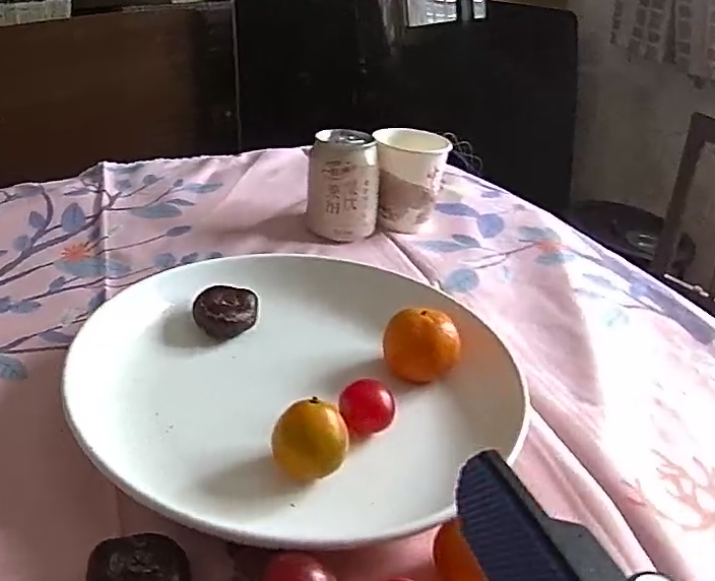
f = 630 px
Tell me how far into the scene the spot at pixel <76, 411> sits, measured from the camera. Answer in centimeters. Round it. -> 28 cm
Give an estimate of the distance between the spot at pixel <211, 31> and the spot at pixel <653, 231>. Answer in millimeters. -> 1193 mm
